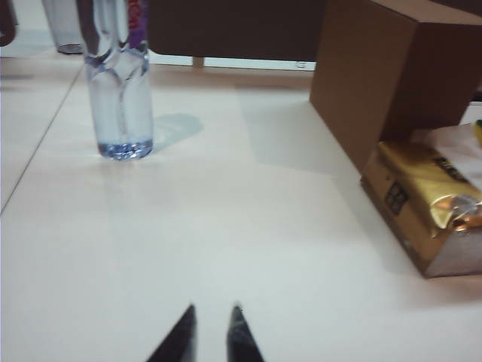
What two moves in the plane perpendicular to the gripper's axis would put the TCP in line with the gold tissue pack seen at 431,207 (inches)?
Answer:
Move the gripper 6.4 in to the right and 3.1 in down.
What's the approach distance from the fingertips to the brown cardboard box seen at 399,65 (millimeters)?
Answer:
Close to 279 mm.
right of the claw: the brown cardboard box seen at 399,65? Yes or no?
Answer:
Yes
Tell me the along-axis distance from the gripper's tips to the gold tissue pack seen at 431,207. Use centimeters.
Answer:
18.1 cm or so.
